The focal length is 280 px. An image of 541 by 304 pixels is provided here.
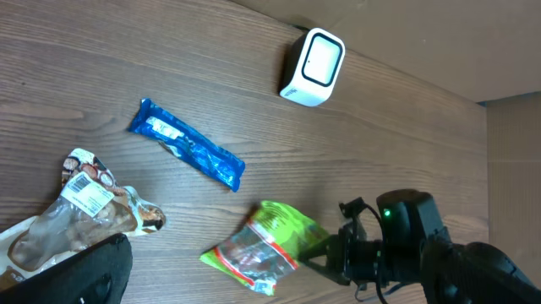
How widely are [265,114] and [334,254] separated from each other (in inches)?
10.84

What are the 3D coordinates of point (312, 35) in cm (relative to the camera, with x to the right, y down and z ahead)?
(7.2, -20.8, 48.5)

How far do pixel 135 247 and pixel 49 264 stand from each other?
103 millimetres

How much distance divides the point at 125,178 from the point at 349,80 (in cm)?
50.8

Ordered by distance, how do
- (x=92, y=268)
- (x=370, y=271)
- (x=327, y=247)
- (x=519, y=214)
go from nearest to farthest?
(x=92, y=268) → (x=370, y=271) → (x=327, y=247) → (x=519, y=214)

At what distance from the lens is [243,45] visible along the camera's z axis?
1.688 ft

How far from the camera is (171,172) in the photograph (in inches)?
17.21

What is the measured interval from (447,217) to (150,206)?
80.8 centimetres

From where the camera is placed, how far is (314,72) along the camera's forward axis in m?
0.50

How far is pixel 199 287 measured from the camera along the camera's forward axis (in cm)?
44.6

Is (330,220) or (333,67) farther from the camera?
(330,220)

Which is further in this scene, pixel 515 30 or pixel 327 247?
pixel 515 30

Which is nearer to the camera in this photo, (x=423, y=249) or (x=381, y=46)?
(x=423, y=249)

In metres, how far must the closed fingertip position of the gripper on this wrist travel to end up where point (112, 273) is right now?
0.05

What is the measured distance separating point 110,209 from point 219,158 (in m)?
0.17

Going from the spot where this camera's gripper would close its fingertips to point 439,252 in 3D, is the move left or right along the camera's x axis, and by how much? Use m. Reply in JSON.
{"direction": "right", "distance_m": 0.050}

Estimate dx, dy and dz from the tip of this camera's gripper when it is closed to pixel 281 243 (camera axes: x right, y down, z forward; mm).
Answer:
(18, 121, 370)

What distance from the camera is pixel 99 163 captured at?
34.6 cm

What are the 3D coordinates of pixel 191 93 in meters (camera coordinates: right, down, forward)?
(-0.135, -0.100, 0.461)

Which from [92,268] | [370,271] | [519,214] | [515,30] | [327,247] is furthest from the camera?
[519,214]

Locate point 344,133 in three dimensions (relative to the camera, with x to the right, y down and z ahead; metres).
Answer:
(0.165, -0.042, 0.622)

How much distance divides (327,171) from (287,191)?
108 mm

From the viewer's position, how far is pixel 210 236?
461 millimetres

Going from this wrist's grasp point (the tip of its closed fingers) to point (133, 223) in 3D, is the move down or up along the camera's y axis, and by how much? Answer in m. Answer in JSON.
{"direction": "down", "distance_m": 0.060}

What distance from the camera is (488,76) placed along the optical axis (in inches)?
28.82

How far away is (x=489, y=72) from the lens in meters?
0.71

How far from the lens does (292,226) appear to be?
1.554 ft
